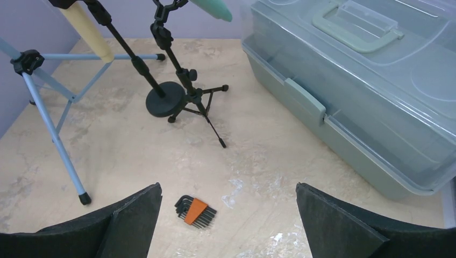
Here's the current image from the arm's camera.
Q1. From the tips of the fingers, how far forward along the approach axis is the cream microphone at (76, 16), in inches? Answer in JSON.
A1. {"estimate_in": 13.8}

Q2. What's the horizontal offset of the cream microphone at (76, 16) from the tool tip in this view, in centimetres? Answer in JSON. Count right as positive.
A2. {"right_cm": -26.3}

